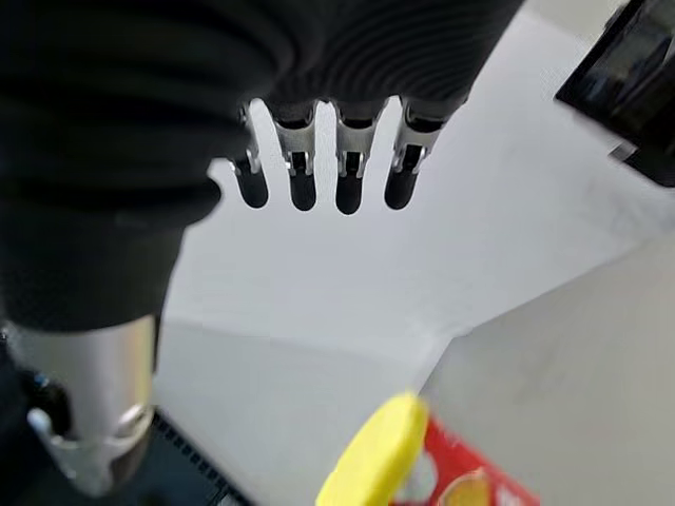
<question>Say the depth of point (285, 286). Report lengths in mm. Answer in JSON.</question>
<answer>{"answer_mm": 838}</answer>
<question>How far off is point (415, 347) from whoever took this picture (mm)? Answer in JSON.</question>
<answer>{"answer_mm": 816}</answer>
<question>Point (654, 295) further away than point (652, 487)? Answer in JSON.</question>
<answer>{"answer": true}</answer>
